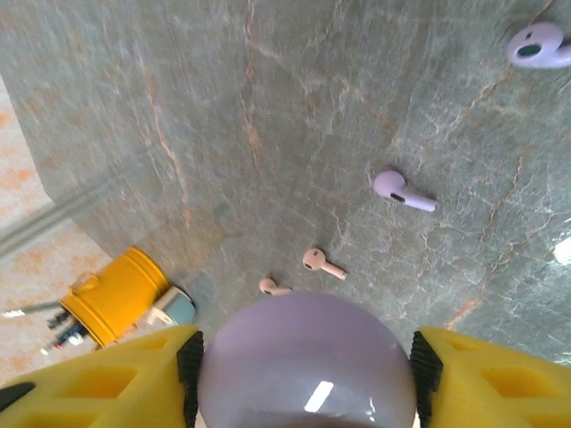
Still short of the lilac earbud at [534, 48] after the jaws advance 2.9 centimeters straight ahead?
yes

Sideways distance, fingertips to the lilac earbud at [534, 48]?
The left/right displacement of the lilac earbud at [534, 48] relative to the tool tip is 7.0 centimeters to the right.

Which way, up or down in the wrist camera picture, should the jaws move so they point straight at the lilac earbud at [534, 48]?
To face the lilac earbud at [534, 48] head-on, the arm should shift in its camera frame up.

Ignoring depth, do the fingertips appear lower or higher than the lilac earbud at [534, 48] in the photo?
The fingertips are lower in the photo.

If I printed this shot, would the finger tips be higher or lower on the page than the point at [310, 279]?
In the shot, the finger tips appear lower than the point at [310, 279].

